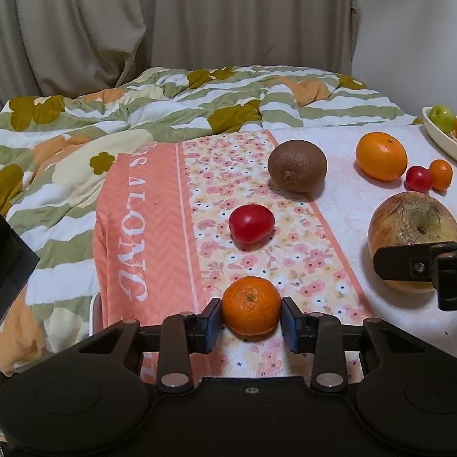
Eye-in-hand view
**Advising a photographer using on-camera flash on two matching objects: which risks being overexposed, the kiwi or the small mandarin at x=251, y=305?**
the small mandarin

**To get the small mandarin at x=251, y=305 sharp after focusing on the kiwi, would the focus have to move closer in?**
yes

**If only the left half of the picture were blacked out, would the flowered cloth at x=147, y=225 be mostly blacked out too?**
yes

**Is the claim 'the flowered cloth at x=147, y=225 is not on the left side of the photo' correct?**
no

